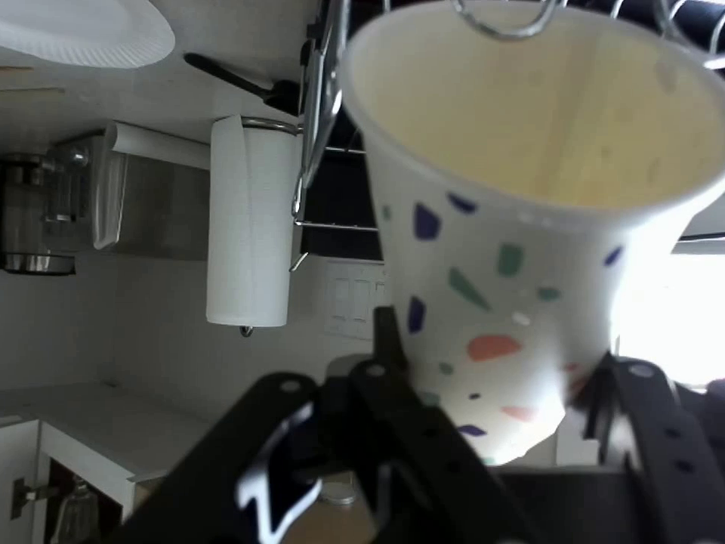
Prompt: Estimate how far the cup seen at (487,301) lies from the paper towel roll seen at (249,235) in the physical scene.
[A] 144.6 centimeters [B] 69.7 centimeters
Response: B

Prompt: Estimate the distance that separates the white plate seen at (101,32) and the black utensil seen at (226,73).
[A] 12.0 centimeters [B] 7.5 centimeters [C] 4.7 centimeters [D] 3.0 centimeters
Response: A

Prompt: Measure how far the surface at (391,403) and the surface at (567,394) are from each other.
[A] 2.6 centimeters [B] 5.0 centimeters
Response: B

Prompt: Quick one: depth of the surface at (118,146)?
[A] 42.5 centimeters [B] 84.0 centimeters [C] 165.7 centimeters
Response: B

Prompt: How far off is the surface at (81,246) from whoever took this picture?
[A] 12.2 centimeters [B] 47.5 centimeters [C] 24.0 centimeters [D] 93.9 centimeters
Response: D

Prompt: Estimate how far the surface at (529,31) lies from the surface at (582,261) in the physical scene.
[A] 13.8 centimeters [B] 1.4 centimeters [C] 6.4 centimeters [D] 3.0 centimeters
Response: C

